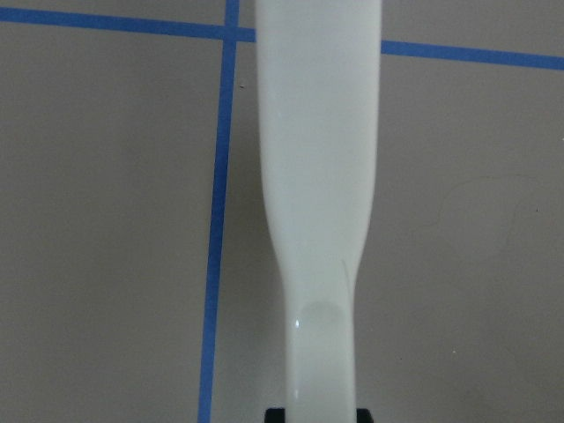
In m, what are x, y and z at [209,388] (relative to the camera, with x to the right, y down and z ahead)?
(-0.059, 0.143, 0.327)

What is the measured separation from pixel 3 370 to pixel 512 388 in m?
0.412

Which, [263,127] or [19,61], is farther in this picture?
[19,61]

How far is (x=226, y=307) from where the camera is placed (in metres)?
0.322

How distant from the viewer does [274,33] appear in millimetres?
140

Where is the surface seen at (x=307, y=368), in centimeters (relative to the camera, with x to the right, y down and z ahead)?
(0.8, 5.3, 13.5)

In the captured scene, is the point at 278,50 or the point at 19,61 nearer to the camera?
the point at 278,50

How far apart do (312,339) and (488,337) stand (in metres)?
0.261

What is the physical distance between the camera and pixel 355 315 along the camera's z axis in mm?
327

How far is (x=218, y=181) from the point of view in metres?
0.313

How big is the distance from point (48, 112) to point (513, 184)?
1.187 ft

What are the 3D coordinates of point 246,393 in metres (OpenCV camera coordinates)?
(-0.030, 0.148, 0.328)

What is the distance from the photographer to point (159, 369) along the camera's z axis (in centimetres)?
32.4

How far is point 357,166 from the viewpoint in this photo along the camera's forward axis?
142 mm

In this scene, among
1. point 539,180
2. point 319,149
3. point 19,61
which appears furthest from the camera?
point 539,180

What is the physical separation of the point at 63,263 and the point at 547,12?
421mm

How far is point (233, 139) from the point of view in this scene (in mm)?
311

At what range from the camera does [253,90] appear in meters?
0.308

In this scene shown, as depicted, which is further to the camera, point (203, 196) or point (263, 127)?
point (203, 196)

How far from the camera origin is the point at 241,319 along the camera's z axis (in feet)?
1.061

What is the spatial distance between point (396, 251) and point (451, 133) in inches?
4.01

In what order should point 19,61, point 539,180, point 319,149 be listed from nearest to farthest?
point 319,149, point 19,61, point 539,180

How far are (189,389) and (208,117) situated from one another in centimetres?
21.5
